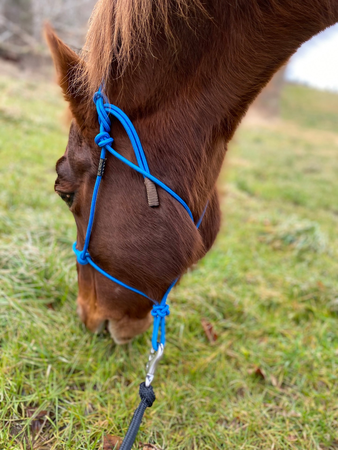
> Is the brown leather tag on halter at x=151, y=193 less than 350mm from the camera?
no
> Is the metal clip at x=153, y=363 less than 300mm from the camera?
no
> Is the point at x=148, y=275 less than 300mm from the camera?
no
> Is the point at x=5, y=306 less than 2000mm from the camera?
yes
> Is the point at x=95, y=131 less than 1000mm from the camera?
yes
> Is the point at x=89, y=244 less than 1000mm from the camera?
yes
